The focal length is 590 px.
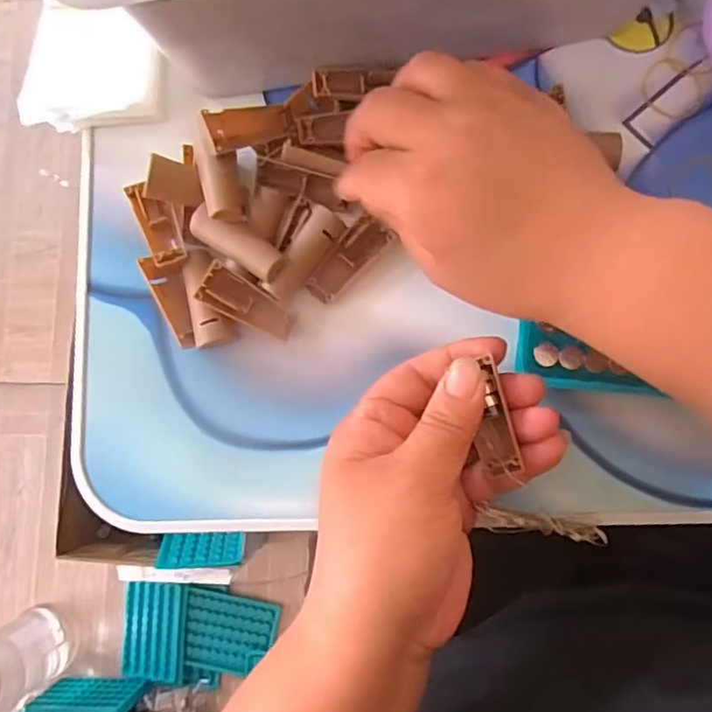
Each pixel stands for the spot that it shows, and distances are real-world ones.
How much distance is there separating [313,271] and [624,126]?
0.175 metres

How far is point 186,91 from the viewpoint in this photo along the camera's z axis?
0.324 metres

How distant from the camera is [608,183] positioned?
223mm

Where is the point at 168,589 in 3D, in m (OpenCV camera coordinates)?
(-0.252, 0.314, 0.803)

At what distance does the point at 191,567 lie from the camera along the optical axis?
0.681 metres

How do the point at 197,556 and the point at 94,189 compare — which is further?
the point at 197,556

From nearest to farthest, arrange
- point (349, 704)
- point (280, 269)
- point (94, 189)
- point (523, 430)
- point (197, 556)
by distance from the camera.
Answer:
point (349, 704), point (523, 430), point (280, 269), point (94, 189), point (197, 556)

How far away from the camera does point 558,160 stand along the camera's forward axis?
219 millimetres

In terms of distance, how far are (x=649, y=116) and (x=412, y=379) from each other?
186 mm

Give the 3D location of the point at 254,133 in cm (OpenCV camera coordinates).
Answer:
(-5.2, -11.3, 30.0)

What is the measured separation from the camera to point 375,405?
0.247 m

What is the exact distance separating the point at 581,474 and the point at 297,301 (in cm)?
15.8

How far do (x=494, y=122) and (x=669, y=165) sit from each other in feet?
0.426

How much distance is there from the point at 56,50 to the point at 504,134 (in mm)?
233

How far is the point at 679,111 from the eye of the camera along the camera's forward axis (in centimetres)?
29.8

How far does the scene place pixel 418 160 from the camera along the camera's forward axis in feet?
0.720

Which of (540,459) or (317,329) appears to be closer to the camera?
(540,459)

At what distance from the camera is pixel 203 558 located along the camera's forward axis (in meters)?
0.687

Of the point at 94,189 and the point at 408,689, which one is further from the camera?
the point at 94,189

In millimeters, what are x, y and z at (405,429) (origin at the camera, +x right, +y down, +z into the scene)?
(20, 30, 243)

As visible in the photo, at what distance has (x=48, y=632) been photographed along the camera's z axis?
77.6cm

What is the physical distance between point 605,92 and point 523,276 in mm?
153

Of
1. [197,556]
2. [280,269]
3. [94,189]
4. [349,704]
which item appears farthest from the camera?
[197,556]
